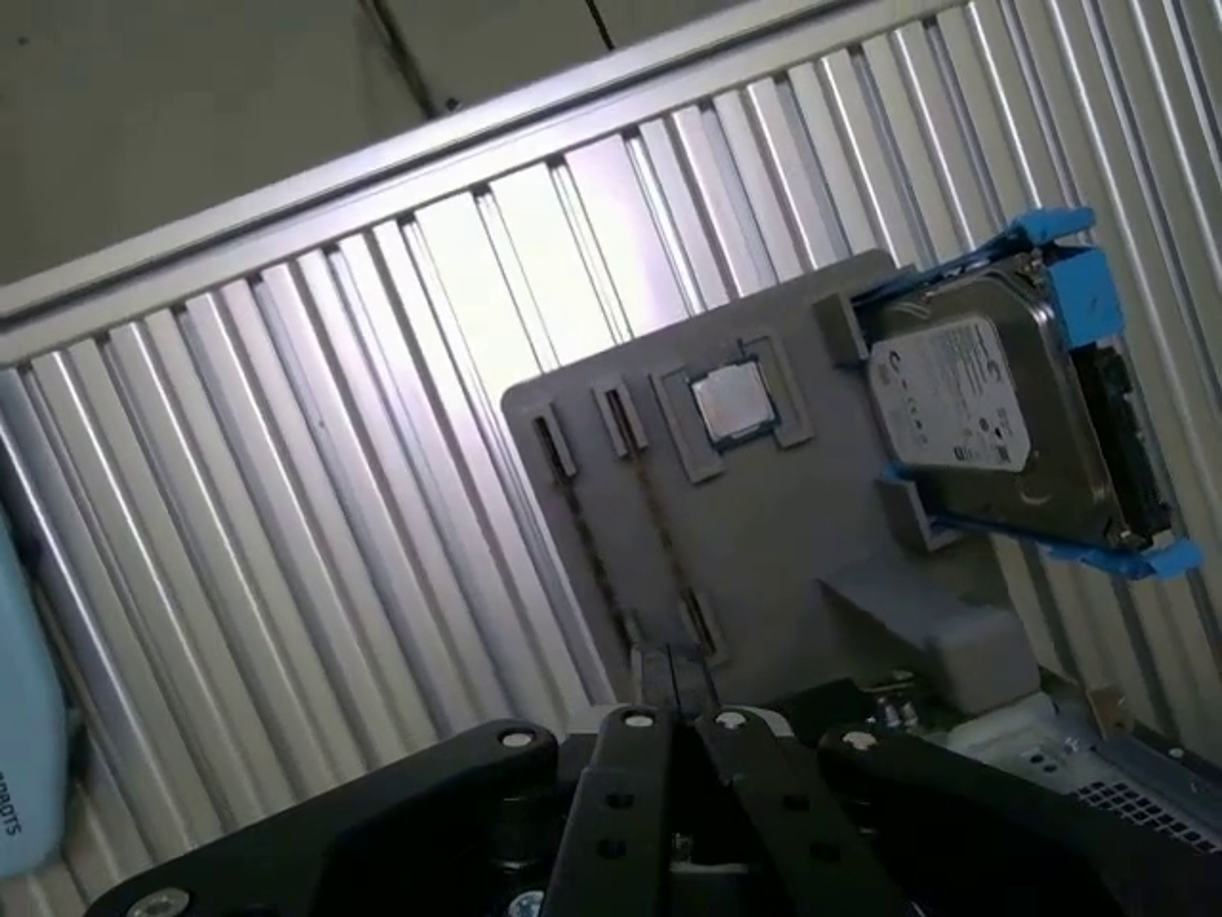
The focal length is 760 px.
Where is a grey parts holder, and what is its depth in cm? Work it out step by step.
Location: (707, 459)
Endpoints: (567, 572), (887, 454)
Size in pixels = sqrt((887 - 567)^2 + (572 - 454)^2) = 341 px
Actual size ≈ 16.8 cm
Depth = focal length * actual size / size in pixels = 760 * 16.8 / 341 = 37.4 cm
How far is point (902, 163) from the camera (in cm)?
37.2
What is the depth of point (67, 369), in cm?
36.3
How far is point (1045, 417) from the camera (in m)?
0.244
